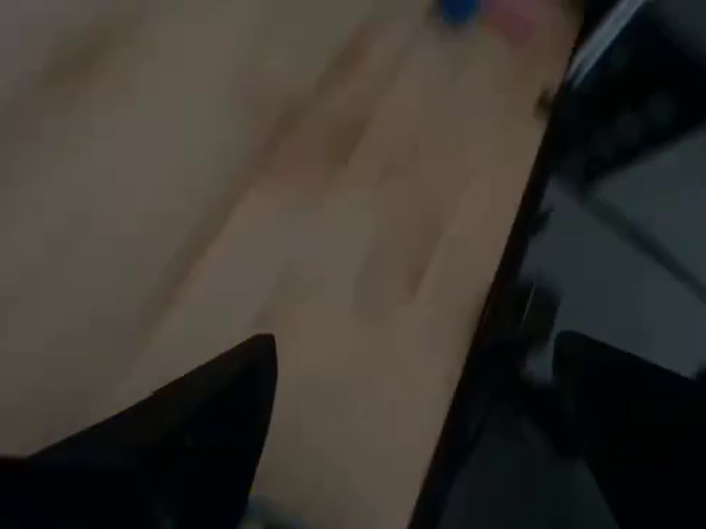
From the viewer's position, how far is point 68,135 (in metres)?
0.28

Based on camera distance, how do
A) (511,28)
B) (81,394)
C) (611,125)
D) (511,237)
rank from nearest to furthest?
(81,394)
(511,237)
(511,28)
(611,125)

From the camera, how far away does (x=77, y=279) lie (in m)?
0.26

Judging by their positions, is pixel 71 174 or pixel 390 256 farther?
pixel 390 256

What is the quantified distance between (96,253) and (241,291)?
3.24 inches

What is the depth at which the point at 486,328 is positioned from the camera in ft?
1.15

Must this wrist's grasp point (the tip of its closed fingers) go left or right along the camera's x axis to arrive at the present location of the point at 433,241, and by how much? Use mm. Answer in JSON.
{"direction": "right", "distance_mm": 46}

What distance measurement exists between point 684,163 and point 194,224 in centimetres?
234.6

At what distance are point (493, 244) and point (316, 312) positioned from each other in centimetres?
16.5

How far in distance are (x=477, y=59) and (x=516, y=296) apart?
0.783 ft

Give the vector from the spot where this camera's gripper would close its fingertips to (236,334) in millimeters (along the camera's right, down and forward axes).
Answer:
(-85, 22, 179)

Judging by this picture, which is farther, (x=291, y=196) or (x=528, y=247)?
(x=528, y=247)

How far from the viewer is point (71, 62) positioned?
296 mm

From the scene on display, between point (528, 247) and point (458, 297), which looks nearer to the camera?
point (458, 297)

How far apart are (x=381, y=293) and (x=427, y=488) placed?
0.13 m

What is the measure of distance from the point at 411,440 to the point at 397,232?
14.6 centimetres

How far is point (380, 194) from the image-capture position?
14.02 inches

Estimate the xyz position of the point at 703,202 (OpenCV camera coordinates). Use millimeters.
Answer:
(1533, -273, 1992)

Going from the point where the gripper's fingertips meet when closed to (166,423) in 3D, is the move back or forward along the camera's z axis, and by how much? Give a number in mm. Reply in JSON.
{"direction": "back", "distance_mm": 46}

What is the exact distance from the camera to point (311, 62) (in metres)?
0.36

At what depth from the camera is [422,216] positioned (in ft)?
1.20

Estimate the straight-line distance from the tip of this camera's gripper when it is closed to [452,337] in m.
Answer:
0.25

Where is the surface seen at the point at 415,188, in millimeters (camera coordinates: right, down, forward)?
(49, -59, 371)

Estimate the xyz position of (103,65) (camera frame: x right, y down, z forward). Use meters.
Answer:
(-0.155, -0.124, 0.303)

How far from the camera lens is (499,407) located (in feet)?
1.10

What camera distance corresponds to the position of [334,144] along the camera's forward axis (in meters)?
0.35

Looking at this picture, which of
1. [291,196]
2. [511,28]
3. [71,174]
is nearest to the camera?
[71,174]
